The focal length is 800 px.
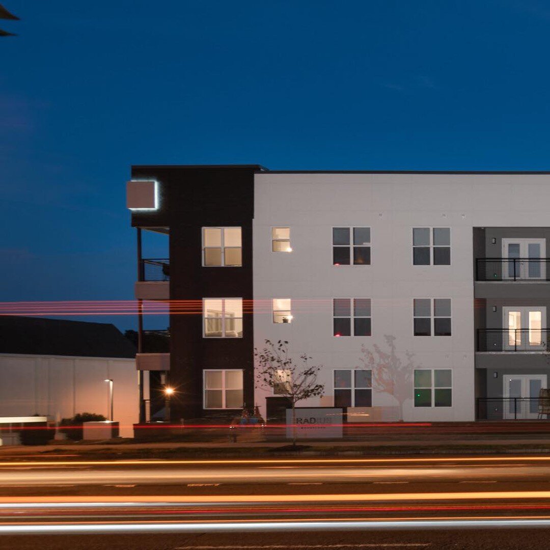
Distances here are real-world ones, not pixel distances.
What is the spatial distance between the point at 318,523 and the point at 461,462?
10.3m

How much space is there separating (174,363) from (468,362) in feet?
40.9

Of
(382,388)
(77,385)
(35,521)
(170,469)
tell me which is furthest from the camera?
(77,385)

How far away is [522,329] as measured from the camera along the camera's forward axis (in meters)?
34.8

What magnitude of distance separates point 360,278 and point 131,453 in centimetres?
1379

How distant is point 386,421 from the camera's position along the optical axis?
3328 centimetres

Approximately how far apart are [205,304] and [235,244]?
2866mm

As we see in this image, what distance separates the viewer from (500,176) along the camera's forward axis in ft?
112

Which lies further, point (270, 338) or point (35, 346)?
point (35, 346)

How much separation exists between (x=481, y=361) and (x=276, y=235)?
10231mm

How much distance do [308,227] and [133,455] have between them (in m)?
13.8

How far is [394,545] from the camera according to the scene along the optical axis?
10.4m

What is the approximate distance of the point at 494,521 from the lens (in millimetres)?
11164

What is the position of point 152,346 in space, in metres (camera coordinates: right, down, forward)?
(-6.77, 3.93, 43.97)

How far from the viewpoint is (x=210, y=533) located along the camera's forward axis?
444 inches

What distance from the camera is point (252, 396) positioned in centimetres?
3322

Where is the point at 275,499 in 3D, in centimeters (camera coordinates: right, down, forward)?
(1, 379, 1343)

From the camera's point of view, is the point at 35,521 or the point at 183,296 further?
the point at 183,296

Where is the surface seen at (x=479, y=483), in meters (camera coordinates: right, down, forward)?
(4.06, 4.14, 15.79)

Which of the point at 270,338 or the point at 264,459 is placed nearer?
the point at 264,459

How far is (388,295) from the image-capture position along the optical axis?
33.9 metres

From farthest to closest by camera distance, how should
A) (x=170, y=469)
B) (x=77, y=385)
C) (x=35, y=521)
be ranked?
(x=77, y=385) > (x=170, y=469) > (x=35, y=521)

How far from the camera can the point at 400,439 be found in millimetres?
28031
